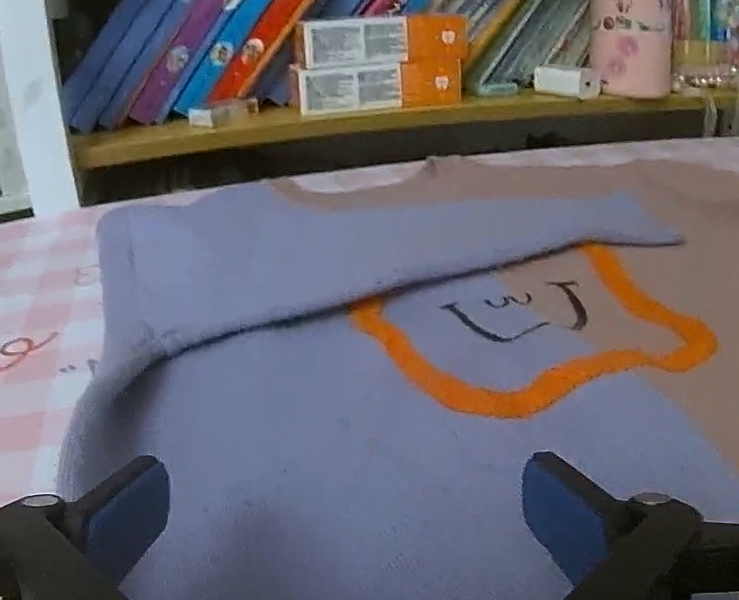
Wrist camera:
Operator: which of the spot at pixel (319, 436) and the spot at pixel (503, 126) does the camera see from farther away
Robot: The spot at pixel (503, 126) is farther.
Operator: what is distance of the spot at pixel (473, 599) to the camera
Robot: Around 6 in.
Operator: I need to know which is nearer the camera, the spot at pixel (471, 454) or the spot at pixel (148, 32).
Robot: The spot at pixel (471, 454), I think.
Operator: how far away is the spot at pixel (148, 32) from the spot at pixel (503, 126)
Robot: They're about 13 in apart.
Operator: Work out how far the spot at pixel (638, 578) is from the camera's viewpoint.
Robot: Close to 3 in.
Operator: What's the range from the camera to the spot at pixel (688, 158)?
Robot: Roughly 21 in from the viewpoint.
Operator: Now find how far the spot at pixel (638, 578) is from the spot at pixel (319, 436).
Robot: About 6 in apart.
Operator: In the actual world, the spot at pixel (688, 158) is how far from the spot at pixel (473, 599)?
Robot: approx 20 in
